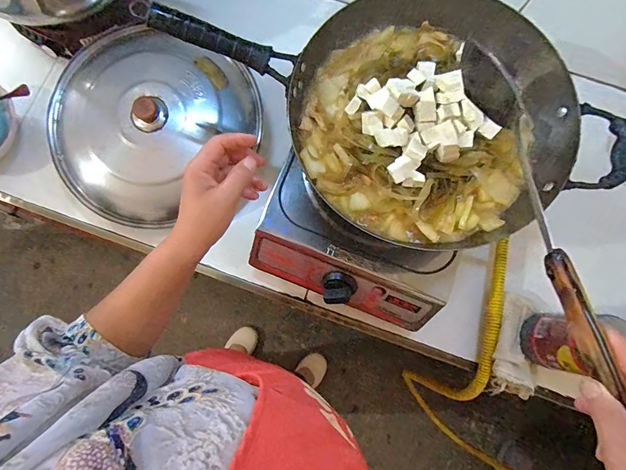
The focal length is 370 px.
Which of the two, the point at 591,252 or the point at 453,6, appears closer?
the point at 453,6

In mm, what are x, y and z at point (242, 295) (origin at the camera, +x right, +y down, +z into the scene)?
(-269, 224, 1358)

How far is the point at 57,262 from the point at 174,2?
1.191 metres

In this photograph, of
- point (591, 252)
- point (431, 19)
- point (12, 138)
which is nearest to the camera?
point (431, 19)

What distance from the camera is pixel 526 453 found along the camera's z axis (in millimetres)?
1278

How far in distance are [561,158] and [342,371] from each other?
3.461ft

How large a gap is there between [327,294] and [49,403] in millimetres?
388

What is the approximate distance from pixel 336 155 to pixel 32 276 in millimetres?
1469

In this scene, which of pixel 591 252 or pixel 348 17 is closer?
pixel 348 17

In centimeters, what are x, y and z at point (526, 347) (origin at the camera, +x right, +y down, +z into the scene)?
(33.7, 17.9, 63.3)

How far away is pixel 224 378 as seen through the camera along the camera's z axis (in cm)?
31.0

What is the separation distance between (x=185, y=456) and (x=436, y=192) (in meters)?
0.397

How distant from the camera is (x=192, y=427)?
235 millimetres

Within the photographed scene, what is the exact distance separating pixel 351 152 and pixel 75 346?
38.2 cm

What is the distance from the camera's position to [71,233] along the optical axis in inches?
54.26

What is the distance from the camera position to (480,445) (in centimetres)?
136.6

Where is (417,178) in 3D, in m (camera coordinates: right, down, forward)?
(0.126, -0.070, 0.477)

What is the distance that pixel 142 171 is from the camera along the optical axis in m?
0.579

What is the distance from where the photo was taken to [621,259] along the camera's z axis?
717 mm

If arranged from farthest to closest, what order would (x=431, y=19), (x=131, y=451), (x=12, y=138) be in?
(x=12, y=138)
(x=431, y=19)
(x=131, y=451)

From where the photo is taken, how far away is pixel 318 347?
1.339 meters

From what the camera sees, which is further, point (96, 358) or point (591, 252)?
point (591, 252)

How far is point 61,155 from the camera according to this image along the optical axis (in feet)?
1.952
